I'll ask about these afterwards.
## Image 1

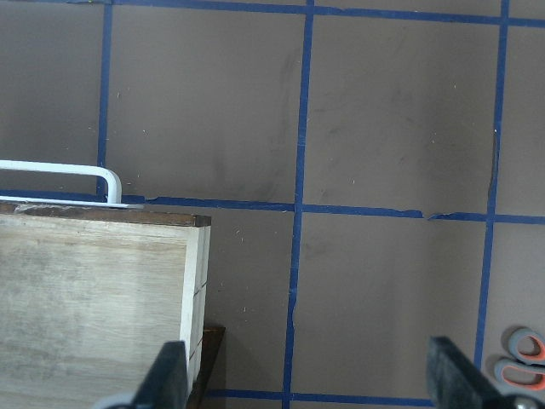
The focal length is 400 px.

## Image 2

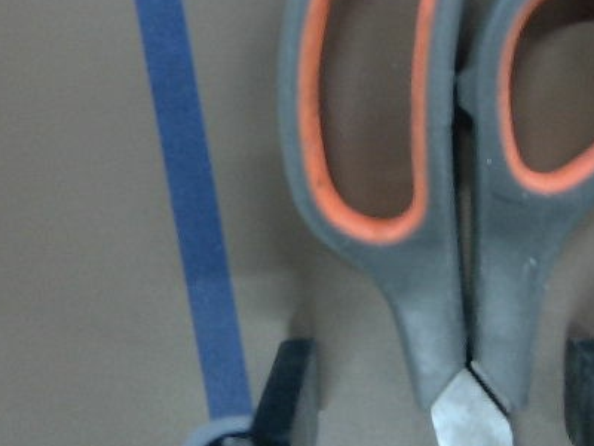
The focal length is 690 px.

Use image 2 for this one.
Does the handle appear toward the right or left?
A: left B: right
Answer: B: right
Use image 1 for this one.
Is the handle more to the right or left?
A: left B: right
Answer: A: left
